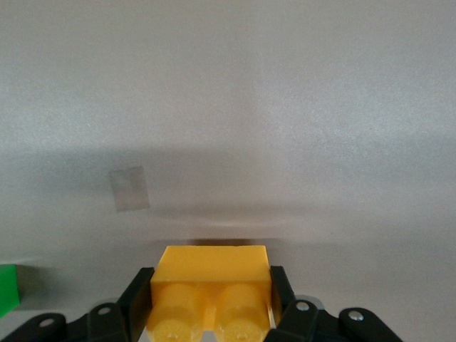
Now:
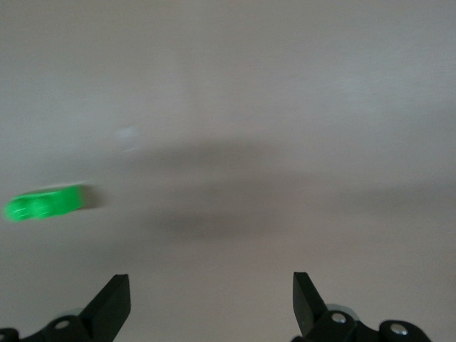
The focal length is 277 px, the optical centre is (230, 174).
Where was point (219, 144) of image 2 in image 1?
[302, 220]
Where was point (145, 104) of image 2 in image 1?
[179, 135]
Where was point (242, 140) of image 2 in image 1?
[343, 216]
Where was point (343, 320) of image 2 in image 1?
on the gripper
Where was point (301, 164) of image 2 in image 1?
[432, 264]
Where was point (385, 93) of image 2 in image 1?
out of view
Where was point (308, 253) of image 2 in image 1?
out of view
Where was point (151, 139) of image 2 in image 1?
[181, 198]
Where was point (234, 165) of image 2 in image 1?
[322, 256]
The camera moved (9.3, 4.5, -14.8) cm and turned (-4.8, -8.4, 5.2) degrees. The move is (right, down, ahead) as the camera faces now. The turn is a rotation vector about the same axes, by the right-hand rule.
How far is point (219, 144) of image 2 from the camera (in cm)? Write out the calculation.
Same point in image 1: (302, 220)
Lens distortion: small
With the camera's turn undone = (302, 220) rotated by (4.8, 8.4, -5.2) degrees = (349, 189)
Disparity in x = 349 − 219 = 130 px
Pixels from centre = 349 − 230 = 119 px
Depth = (focal length × move right − pixels from centre × move ahead) / disparity = (277 × 9.3 − 119 × (-14.8)) / 130 = (2576.1 − (-1761.2)) / 130 = 4337.3 / 130 = 33.4 cm
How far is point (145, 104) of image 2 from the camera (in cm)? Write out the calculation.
Same point in image 1: (179, 135)
Lens distortion: small
With the camera's turn undone = (179, 135) rotated by (4.8, 8.4, -5.2) degrees = (215, 115)
Disparity in x = 215 − 145 = 70 px
Pixels from centre = 215 − 230 = -15 px
Depth = (focal length × move right − pixels from centre × move ahead) / disparity = (277 × 9.3 − (-15) × (-14.8)) / 70 = (2576.1 − 222) / 70 = 2354.1 / 70 = 33.6 cm
